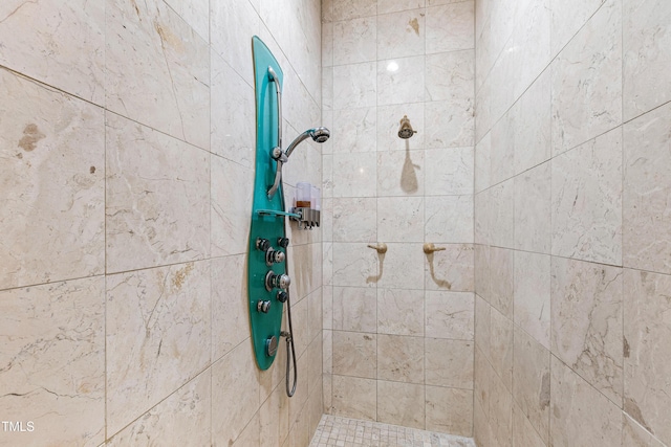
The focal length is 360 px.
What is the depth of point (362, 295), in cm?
215.6
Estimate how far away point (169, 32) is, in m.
0.92
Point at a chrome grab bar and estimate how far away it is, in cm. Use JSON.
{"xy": [278, 148], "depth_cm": 140.1}
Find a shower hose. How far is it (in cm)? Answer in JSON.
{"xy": [290, 329], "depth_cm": 154.0}
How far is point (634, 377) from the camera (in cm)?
80.7
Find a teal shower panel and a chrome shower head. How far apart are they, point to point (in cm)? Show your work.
Teal shower panel: at (266, 208), depth ≈ 139.4 cm
Chrome shower head: at (311, 134), depth ≈ 150.6 cm
Difference in the image plane ≈ 35.6 cm
Depth difference = 150.6 - 139.4 = 11.2 cm
Distance = √(difference in the image plane² + depth difference²) = √(35.6² + 11.2²) = 37.3 cm
